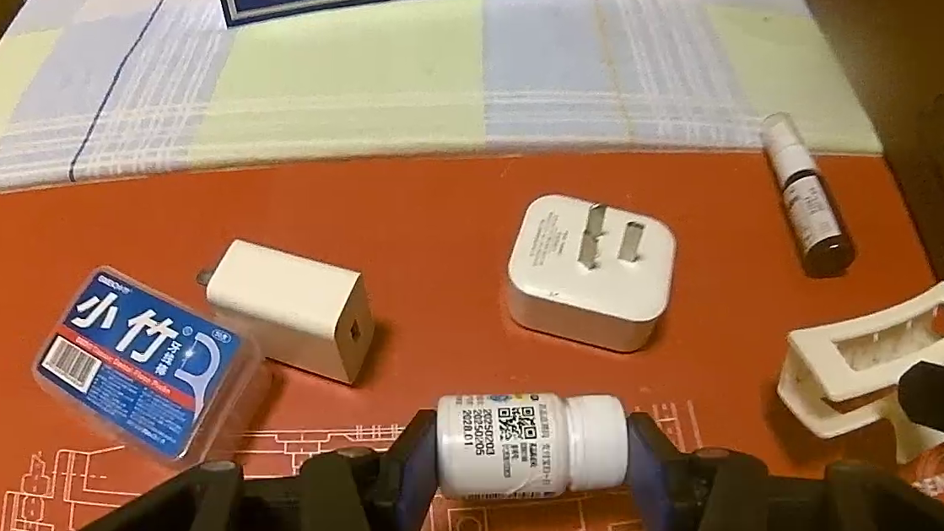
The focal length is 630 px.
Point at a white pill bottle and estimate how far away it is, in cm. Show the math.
Location: (503, 446)
Edges: (531, 394), (534, 497)
Size in the image = √((534 - 531)² + (497 - 394)²) = 103 px
Physical size ≈ 2.4 cm
Distance from the camera = focal length × physical size / size in the image = 630 × 2.4 / 103 = 14.7 cm
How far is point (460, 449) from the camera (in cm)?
13.5
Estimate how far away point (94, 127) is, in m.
0.277
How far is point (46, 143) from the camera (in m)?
0.268
